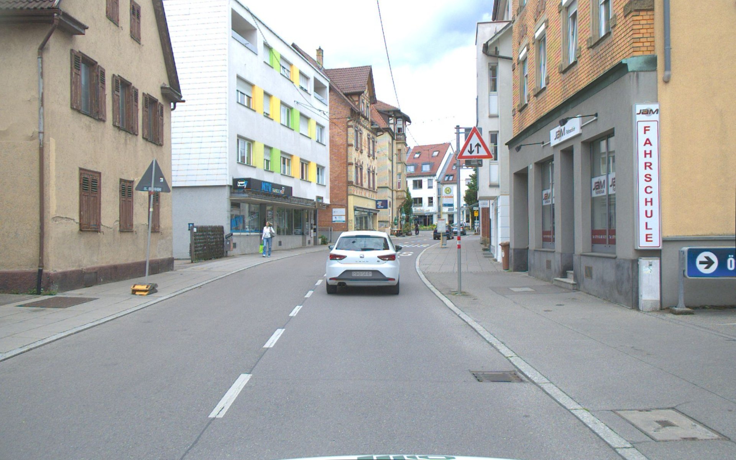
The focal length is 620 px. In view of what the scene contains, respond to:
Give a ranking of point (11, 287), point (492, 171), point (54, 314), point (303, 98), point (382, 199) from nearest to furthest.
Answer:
point (54, 314)
point (11, 287)
point (492, 171)
point (303, 98)
point (382, 199)

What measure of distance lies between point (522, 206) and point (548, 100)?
4.57 meters

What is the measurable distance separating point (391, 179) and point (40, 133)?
62.7 meters

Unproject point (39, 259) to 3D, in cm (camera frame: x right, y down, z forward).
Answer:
(-733, 70, 1354)

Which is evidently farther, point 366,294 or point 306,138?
point 306,138

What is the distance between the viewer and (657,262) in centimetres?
1100

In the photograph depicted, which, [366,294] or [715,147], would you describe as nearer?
[715,147]

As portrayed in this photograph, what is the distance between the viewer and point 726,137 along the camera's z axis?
1109 cm

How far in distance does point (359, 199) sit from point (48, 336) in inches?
1961

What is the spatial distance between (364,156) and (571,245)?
4612 cm

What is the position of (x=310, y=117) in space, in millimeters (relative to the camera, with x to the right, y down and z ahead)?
(-4568, -7451, 44656)

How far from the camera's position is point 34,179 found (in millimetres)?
13526

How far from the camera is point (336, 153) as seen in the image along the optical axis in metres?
56.6

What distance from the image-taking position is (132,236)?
17.9m

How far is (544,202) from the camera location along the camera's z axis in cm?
1797

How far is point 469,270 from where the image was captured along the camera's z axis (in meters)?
21.5

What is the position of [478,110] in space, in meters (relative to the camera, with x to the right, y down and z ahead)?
(4.47, -4.72, 26.59)

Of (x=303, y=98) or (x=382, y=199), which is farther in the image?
(x=382, y=199)

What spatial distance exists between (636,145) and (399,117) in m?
67.2

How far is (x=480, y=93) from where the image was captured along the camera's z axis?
1027 inches

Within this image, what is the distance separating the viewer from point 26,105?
44.4ft

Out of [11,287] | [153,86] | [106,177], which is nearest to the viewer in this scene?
[11,287]

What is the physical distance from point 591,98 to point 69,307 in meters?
11.4
